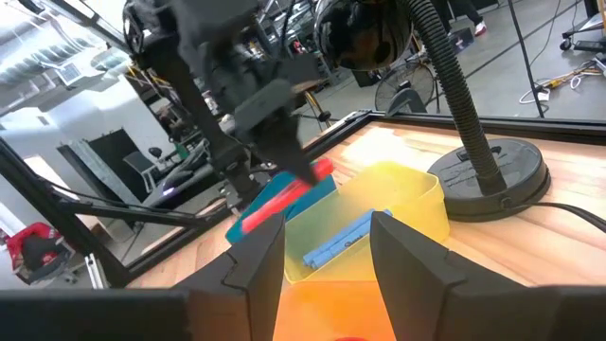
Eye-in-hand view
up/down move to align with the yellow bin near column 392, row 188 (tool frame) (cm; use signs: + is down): 11
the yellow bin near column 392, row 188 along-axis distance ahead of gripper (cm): 29
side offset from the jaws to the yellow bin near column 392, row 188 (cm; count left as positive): -12
